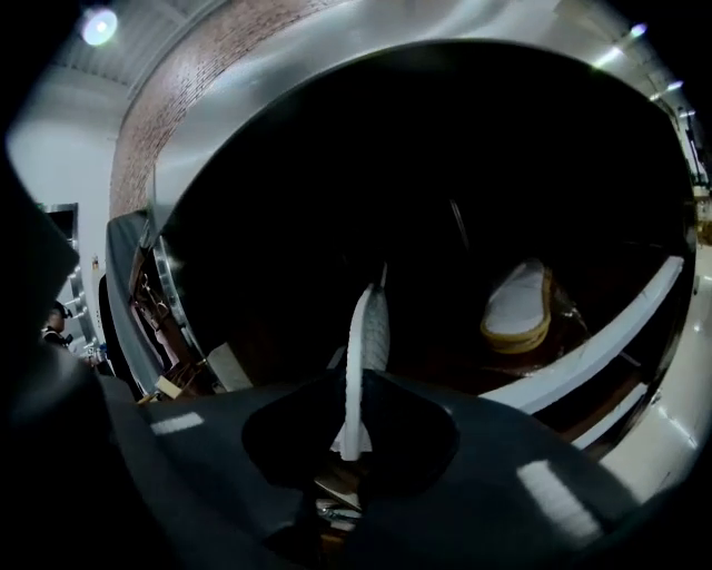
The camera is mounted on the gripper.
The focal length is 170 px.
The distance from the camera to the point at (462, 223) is 14.9 inches.
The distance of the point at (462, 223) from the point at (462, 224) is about 0.1 inches.
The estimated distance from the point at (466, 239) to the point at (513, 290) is 10.2 inches.
